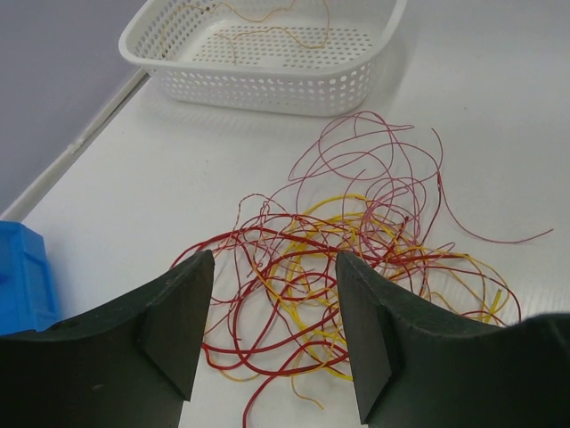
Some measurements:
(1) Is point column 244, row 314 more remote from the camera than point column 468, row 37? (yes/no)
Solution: no
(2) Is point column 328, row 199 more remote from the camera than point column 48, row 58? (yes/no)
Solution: no
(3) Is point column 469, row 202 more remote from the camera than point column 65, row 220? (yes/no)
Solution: no
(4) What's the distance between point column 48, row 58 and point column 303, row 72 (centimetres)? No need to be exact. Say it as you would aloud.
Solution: thirty-five centimetres
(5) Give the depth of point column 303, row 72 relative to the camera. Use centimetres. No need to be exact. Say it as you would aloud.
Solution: thirty-five centimetres
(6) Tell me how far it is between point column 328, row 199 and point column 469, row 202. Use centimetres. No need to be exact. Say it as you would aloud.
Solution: fourteen centimetres
